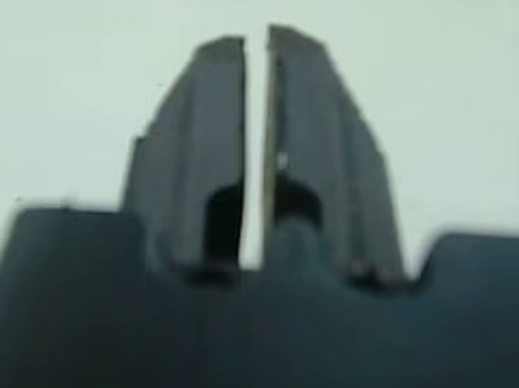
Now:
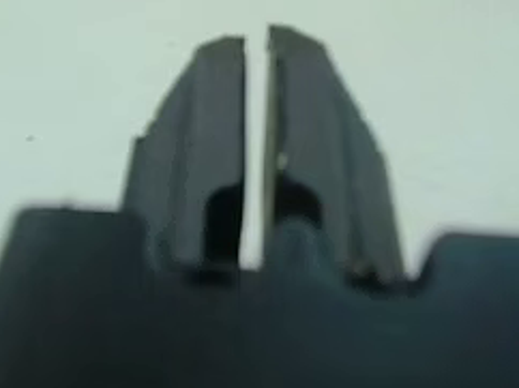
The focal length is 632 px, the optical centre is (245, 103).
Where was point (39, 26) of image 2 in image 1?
[21, 68]
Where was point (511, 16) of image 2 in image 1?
[494, 41]
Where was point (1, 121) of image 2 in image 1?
out of view
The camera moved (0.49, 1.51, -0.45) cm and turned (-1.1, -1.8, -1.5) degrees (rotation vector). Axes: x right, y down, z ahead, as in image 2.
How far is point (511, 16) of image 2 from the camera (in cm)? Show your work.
Match in image 1: (494, 41)
Lens distortion: small
Without the rotation = (494, 41) rotated by (1.1, 1.8, 1.5) degrees = (519, 35)
Disparity in y = 35 - 16 = 19 px
Pixels from centre = 35 - 103 = -68 px
Depth = (focal length × move down - pixels from centre × move ahead) / disparity = (632 × 1.51 - (-68) × (-0.45)) / 19 = (954.32 - 30.6) / 19 = 923.72 / 19 = 48.6 cm
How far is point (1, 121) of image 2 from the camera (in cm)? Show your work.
Match in image 1: out of view, so can't triangulate
Depth by eye ≈ 26.8 cm
